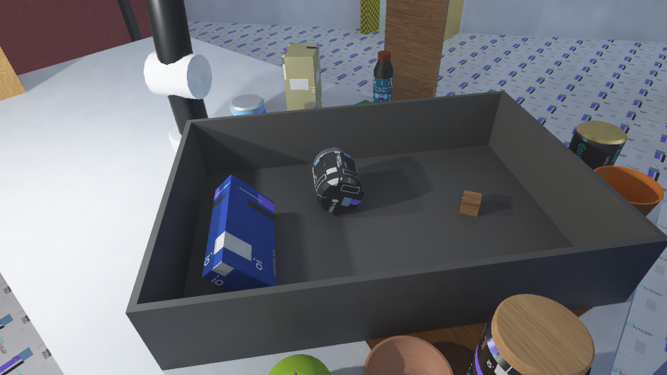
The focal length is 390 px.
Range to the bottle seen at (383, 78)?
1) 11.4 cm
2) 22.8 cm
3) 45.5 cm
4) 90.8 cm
4
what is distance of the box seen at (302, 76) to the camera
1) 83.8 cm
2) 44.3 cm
1
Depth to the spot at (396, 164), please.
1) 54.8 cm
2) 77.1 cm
2
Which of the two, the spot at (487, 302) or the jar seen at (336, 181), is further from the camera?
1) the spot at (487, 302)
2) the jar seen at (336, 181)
2
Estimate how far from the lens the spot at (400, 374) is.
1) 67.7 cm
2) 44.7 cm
2
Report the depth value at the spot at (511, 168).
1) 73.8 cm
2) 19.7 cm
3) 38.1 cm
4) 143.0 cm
1
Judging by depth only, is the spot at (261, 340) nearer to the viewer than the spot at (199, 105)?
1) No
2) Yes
2
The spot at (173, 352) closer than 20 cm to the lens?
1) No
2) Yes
1
